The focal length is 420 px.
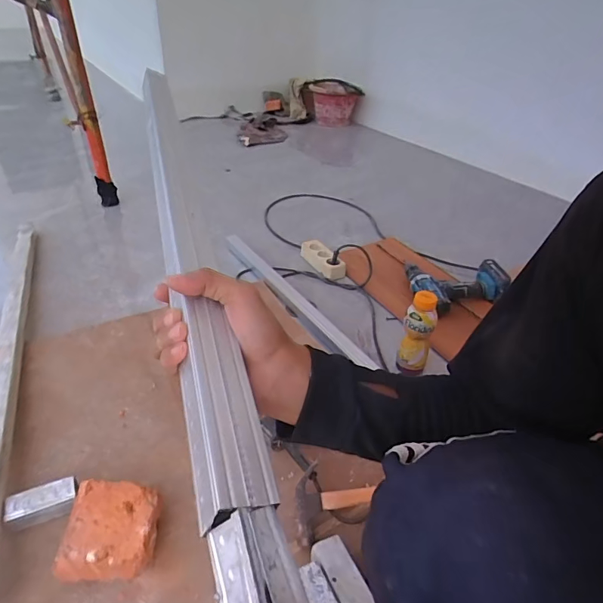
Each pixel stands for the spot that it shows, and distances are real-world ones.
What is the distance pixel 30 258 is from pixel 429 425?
3.597 feet

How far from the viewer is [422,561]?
20.0 centimetres

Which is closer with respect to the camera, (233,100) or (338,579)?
(338,579)

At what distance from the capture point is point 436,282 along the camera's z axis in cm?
100.1

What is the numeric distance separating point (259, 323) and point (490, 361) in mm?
191

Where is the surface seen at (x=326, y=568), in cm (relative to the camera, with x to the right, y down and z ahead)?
(3.1, 32.5, 51.6)

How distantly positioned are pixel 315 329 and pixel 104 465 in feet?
1.534

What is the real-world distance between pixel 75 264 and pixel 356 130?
1.771 m

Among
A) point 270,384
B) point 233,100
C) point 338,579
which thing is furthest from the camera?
point 233,100

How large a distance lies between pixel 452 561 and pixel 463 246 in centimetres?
138.0

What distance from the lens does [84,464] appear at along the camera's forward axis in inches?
25.94

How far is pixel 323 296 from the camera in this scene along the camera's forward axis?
1102 millimetres

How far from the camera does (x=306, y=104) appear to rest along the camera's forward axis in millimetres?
2523

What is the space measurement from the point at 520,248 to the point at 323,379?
137.4 cm

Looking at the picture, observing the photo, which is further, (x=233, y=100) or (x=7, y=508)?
(x=233, y=100)

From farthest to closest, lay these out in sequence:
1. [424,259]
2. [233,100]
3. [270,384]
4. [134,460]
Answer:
[233,100] → [424,259] → [134,460] → [270,384]

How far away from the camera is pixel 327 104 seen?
7.975 feet

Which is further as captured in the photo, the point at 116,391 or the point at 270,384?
the point at 116,391

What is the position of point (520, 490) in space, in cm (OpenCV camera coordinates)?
(10.7, 9.3, 20.7)

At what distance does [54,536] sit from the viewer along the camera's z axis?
567 mm

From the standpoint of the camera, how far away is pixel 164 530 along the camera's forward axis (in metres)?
0.582

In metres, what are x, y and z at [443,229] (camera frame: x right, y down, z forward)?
(0.498, -0.254, 1.491)

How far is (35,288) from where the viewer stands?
3.424 feet
